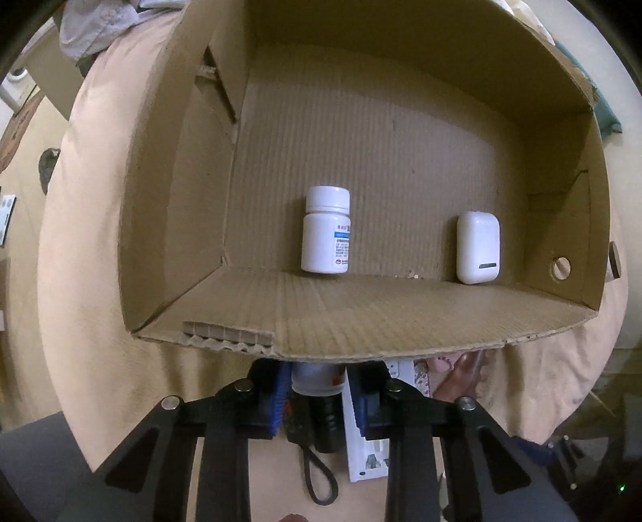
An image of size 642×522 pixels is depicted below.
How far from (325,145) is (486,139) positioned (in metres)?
0.152

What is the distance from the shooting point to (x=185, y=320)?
6.1 cm

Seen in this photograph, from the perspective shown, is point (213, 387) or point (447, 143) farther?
point (447, 143)

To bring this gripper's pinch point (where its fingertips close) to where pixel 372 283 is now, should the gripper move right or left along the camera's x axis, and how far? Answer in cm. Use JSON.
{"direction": "right", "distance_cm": 3.1}

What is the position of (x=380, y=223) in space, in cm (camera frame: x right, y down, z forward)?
(4.1, -3.3, 15.6)

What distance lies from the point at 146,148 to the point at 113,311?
13.4cm

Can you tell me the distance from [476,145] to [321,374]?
213 mm

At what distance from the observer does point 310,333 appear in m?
0.068

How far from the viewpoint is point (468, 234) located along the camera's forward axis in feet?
0.499

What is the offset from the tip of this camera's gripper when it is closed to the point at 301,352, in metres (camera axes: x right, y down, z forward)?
(-0.004, -0.016, -0.073)

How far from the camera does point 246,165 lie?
13.8 centimetres

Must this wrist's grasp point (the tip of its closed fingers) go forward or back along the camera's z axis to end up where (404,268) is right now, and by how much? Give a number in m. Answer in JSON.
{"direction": "forward", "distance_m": 0.032}

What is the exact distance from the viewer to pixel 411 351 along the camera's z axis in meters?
0.062

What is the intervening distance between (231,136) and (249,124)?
0.057 ft

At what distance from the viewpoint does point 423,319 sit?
8.7 centimetres

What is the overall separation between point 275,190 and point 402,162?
89 millimetres

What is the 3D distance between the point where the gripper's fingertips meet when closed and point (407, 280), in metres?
0.070

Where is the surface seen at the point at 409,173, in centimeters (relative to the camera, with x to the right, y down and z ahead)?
(6.4, -7.0, 15.5)

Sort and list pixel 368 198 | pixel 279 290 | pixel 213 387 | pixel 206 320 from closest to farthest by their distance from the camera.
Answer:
pixel 206 320 < pixel 279 290 < pixel 213 387 < pixel 368 198

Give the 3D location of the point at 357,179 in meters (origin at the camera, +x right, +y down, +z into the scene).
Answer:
(0.025, -0.060, 0.150)

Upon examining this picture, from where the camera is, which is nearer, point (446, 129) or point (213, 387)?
point (213, 387)

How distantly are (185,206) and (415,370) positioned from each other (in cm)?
15.8

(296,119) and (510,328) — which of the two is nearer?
(510,328)

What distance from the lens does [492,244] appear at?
0.153 m

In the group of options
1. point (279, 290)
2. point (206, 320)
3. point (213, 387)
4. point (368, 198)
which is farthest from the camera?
point (368, 198)

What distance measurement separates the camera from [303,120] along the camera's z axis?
139 millimetres

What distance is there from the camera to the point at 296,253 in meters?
0.149
